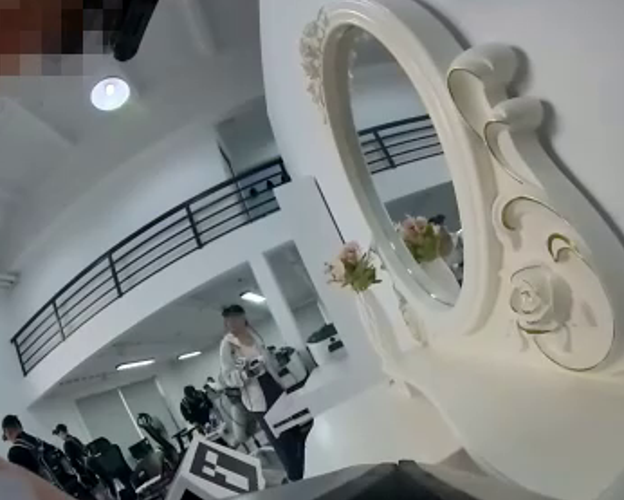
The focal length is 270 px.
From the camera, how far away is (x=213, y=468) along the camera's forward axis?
5.92 inches

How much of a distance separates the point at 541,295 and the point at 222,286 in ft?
13.629

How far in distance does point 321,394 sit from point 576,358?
4.619 feet

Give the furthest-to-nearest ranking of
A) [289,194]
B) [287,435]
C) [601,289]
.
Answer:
[289,194] > [287,435] > [601,289]

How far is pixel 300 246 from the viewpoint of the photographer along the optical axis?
162.5 cm

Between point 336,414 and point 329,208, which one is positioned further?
point 329,208

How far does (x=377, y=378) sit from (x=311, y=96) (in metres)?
1.307

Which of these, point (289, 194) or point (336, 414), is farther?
point (289, 194)

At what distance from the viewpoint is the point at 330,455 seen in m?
0.479

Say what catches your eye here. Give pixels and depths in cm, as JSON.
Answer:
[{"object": "railed balcony", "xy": [163, 257], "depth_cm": 405.1}]

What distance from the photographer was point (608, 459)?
67 mm

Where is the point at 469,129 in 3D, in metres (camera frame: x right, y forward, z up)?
(0.138, 0.231, 0.123)

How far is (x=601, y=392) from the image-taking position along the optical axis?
4.82 inches

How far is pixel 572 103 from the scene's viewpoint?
153mm

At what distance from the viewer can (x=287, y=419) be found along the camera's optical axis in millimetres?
1364

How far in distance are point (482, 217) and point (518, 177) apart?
0.200 ft

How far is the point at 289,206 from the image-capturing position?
1.709 m

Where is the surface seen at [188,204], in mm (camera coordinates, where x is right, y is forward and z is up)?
(-1820, 4239, 702)
